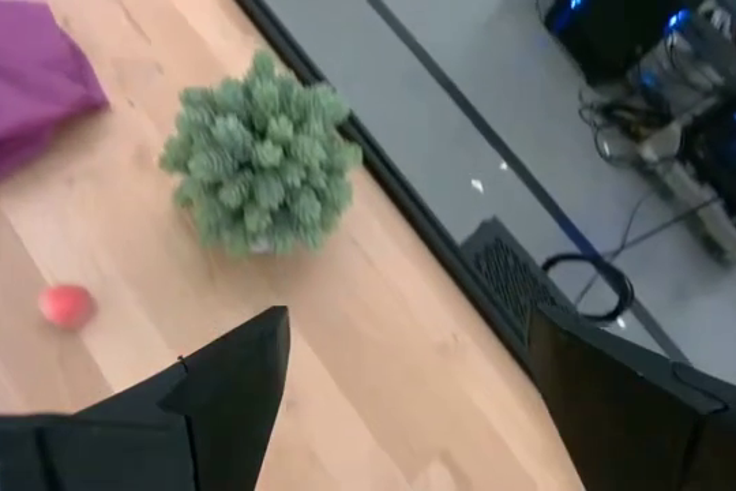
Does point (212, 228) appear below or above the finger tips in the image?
Above
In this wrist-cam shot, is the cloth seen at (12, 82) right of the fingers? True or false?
False
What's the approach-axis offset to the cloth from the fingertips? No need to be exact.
30 cm
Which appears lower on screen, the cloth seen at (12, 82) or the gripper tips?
The gripper tips
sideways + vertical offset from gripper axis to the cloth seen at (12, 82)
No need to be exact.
Left 31 cm, up 6 cm
